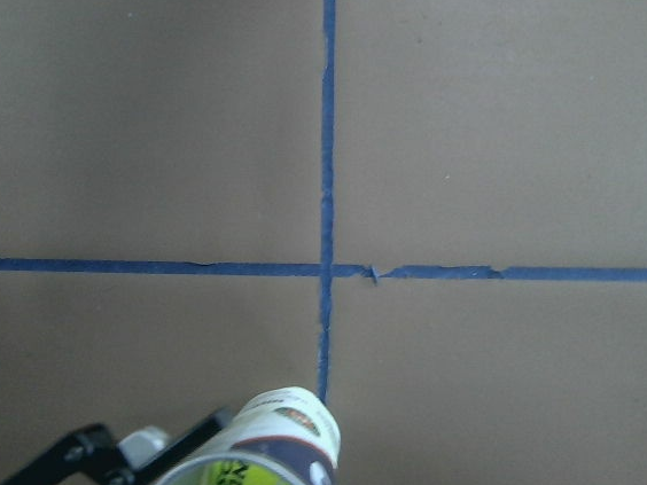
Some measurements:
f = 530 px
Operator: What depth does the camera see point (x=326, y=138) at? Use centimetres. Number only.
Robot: 42.0
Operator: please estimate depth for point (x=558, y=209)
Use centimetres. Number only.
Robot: 40.6
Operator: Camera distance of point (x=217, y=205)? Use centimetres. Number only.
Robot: 41.7
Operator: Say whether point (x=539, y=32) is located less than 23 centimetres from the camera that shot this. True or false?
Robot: False
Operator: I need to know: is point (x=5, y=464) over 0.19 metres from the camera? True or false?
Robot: True
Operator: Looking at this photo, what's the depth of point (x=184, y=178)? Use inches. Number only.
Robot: 16.6
